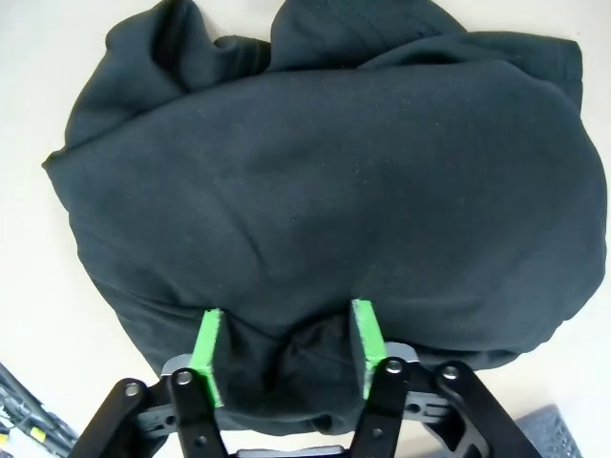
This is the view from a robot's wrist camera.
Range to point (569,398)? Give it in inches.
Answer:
Point (569,398) has a depth from the camera of 9.8in.
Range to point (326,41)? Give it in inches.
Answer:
Point (326,41) has a depth from the camera of 4.2in.
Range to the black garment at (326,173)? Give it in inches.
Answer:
The black garment at (326,173) has a depth from the camera of 4.2in.
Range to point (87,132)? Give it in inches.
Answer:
Point (87,132) has a depth from the camera of 4.3in.
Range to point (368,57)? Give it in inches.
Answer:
Point (368,57) has a depth from the camera of 4.3in.
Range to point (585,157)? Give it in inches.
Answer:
Point (585,157) has a depth from the camera of 3.8in.
